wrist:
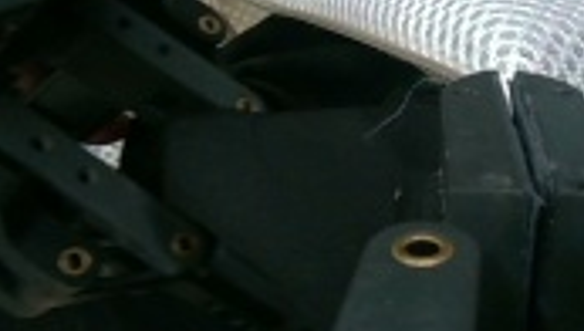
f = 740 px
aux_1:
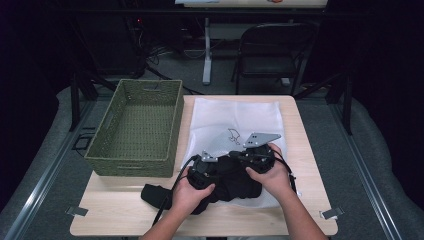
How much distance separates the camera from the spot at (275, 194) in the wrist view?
15.9 centimetres

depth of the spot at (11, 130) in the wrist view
14.2 centimetres

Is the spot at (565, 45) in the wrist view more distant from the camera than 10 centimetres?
yes

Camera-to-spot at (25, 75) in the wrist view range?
16.0 centimetres

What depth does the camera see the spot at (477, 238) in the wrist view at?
7.8 centimetres

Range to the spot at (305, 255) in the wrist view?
14.8 centimetres

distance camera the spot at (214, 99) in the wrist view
17.0 centimetres

